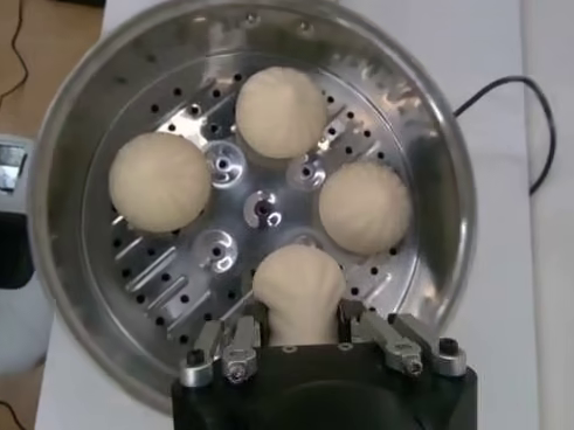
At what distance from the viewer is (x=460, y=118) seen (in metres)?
0.549

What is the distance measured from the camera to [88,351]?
8.55 inches

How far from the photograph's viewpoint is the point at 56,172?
255 millimetres

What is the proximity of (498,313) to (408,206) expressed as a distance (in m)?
0.312

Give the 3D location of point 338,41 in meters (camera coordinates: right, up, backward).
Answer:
(0.041, 0.139, -0.311)

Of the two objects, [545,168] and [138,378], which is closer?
[138,378]

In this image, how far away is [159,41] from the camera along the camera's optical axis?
11.50 inches

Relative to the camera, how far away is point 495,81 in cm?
52.9

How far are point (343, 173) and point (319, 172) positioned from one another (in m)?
0.035

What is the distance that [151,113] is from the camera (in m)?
0.327

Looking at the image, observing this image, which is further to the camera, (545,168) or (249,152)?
(545,168)

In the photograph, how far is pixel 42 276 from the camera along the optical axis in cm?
22.3

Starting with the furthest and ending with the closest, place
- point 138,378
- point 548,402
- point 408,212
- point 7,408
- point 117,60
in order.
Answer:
point 7,408
point 548,402
point 408,212
point 117,60
point 138,378

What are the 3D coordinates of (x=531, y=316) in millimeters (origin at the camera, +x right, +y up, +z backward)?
(332, -138, -519)

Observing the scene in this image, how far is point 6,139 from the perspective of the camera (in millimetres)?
930

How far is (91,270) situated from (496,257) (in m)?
0.496

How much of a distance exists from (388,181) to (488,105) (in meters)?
0.364

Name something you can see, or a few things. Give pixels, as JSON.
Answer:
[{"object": "held baozi", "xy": [301, 290]}]
